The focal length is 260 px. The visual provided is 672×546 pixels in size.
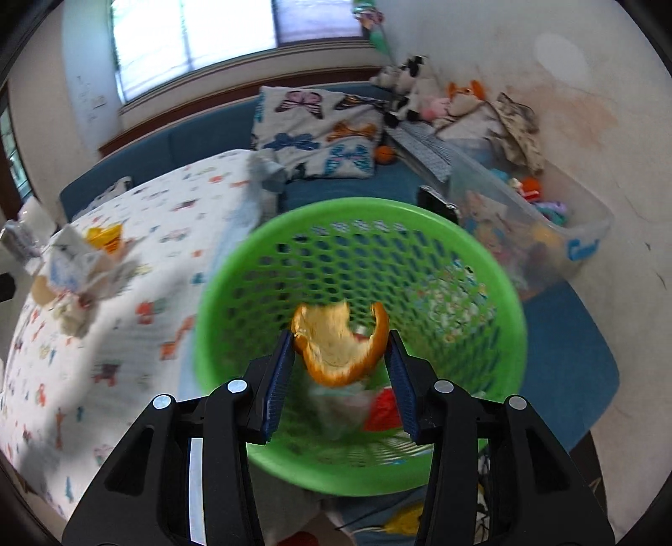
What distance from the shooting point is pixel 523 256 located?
1.444 feet

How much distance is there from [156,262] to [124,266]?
0.072 metres

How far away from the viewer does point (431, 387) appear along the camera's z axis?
7.5 centimetres

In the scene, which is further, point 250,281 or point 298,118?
point 298,118

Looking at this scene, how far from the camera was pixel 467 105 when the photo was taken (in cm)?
68.0

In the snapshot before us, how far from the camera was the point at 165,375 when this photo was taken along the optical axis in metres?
0.160

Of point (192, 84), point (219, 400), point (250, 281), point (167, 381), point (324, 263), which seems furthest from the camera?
point (192, 84)

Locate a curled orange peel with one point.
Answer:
(340, 346)

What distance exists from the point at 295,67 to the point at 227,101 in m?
0.623

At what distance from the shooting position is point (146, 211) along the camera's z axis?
370 millimetres

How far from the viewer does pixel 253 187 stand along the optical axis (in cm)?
39.8

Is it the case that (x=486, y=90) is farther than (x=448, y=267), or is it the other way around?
(x=486, y=90)

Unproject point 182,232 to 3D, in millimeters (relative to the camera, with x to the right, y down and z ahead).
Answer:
(-206, -51, 298)

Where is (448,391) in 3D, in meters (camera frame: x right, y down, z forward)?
(0.036, 0.039, 0.072)

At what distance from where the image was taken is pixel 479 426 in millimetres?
62

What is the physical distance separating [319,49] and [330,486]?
2.107 metres

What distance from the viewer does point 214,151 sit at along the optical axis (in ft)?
3.555

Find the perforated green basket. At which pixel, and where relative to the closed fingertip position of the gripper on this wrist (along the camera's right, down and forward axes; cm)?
[235,269], offset (-9.7, -3.8, 10.0)

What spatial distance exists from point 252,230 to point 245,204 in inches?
2.59
